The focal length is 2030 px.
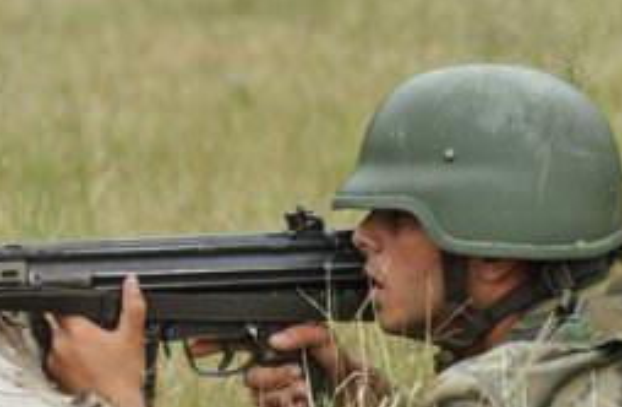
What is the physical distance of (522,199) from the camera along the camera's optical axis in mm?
3882

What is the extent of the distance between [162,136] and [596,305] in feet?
12.7

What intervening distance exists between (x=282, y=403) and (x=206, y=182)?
256cm

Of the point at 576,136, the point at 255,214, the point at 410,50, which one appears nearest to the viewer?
the point at 576,136

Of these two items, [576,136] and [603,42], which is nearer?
[576,136]

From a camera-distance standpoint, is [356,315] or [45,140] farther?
[45,140]

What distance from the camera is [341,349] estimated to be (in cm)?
418

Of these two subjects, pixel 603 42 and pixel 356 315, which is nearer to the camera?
pixel 356 315

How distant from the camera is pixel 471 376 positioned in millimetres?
3653

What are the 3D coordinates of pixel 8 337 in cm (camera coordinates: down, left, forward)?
(27, 62, 410)

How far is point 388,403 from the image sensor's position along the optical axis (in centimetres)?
419

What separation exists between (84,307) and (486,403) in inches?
32.7

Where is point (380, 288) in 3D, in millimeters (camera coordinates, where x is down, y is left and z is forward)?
(166, -137, 4005)

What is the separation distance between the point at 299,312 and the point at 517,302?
0.43 m

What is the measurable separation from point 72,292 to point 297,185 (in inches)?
106

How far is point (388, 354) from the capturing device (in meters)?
4.78

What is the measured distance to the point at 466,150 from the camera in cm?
392

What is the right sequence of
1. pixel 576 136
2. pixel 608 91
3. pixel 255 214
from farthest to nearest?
pixel 608 91, pixel 255 214, pixel 576 136

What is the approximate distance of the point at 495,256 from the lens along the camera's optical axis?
3887mm

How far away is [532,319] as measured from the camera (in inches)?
154

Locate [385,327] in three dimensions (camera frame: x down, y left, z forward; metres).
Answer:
(0.24, -0.15, 4.00)

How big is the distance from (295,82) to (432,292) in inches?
177

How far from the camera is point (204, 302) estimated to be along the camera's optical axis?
4.00 meters
